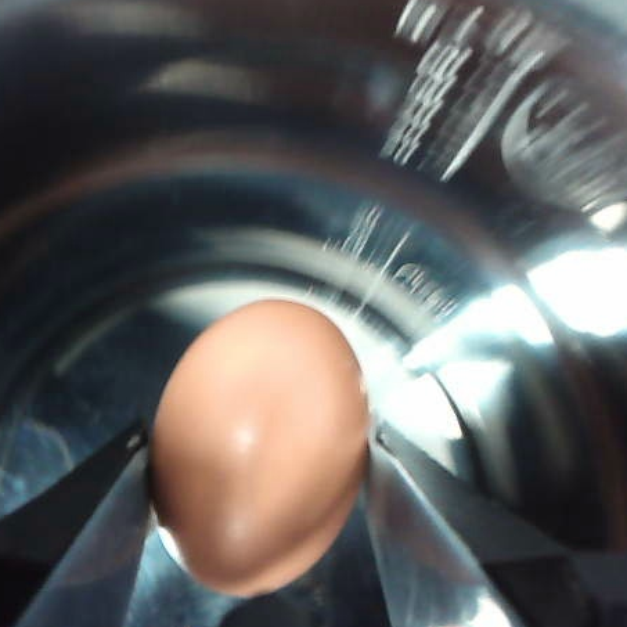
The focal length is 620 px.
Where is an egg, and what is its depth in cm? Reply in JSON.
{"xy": [258, 450], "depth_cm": 10.2}
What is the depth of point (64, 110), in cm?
14.4
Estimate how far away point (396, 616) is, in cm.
10.8
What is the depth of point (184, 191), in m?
0.18
